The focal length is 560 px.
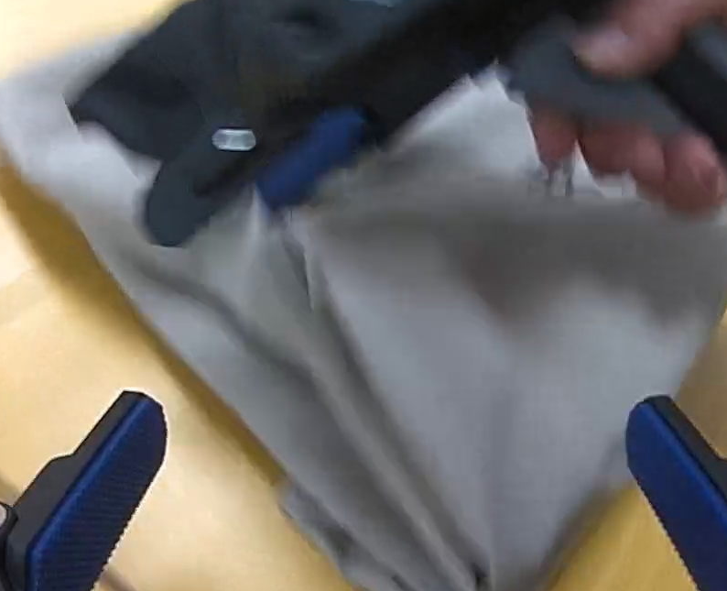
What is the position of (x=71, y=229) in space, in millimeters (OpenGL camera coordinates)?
(-156, 31, -270)

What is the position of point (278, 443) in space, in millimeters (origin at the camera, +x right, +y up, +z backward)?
(-34, -59, -218)

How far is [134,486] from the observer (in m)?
0.10

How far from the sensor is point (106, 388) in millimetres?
221

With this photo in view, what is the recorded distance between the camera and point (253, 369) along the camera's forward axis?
0.767 ft

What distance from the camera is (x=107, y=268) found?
0.26 m

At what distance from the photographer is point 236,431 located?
22.6 cm

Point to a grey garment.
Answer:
[417,334]

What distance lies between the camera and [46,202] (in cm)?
27.8

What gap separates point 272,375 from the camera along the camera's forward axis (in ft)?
0.77

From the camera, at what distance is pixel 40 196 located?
28.0 cm

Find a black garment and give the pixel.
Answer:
(234, 41)
